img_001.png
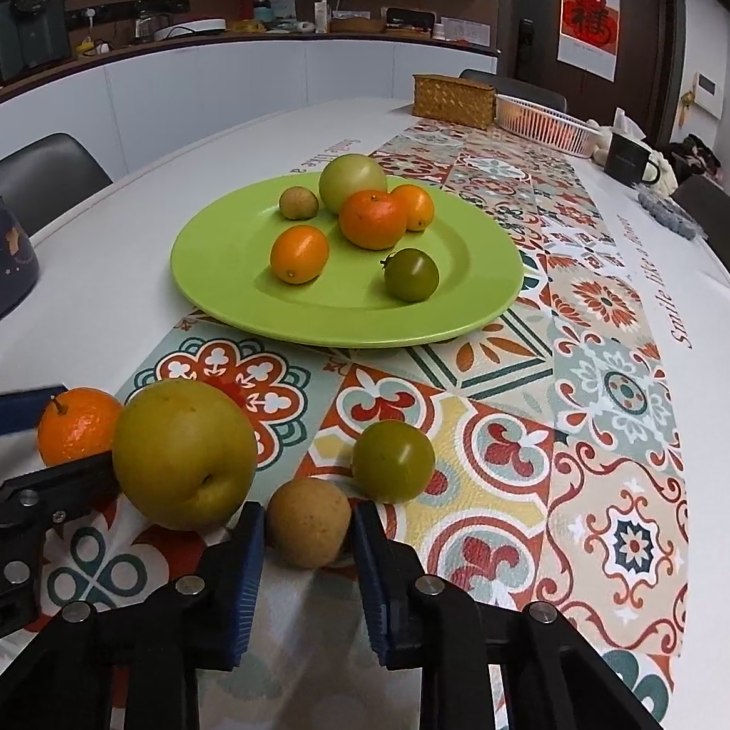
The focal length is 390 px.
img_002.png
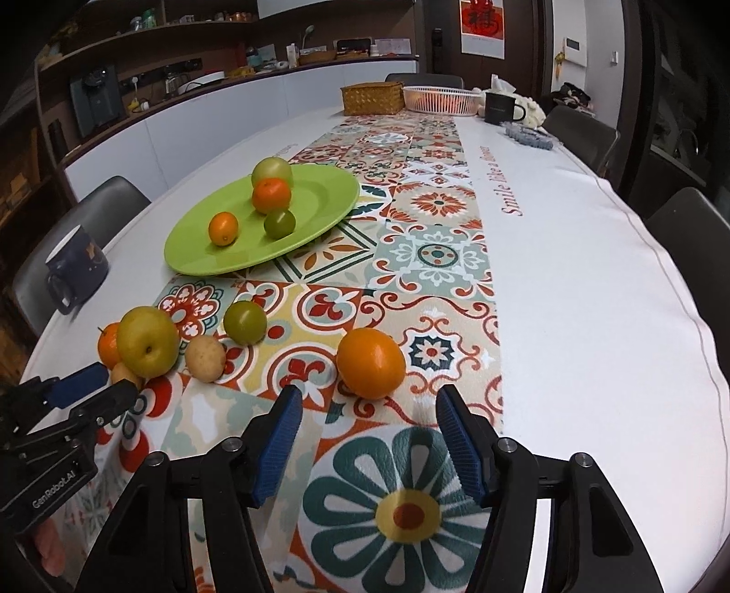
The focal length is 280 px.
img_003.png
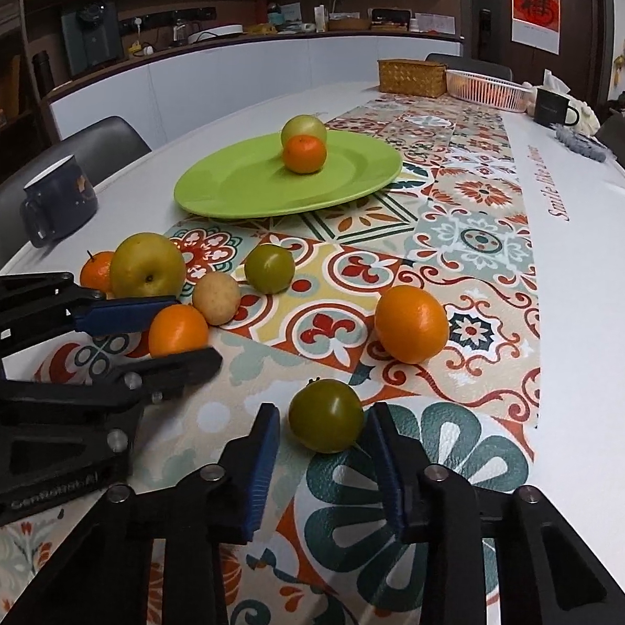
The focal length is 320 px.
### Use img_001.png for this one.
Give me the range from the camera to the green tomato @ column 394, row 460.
12.3 cm

